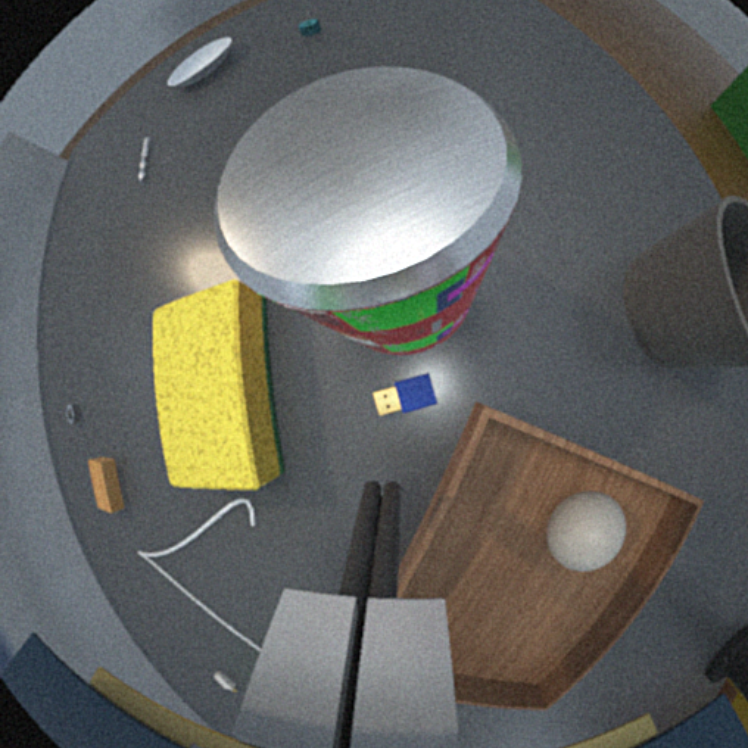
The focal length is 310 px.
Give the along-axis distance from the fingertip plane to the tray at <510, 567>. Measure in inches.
Roughly 0.8 in.

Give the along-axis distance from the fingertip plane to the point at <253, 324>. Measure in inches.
Roughly 2.0 in.

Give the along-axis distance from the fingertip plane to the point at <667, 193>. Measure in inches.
Roughly 2.9 in.

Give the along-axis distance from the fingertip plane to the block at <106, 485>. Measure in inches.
Roughly 1.5 in.

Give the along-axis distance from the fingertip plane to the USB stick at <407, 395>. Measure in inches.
Roughly 1.7 in.

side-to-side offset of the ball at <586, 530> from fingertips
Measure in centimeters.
Right: 9.0 cm.

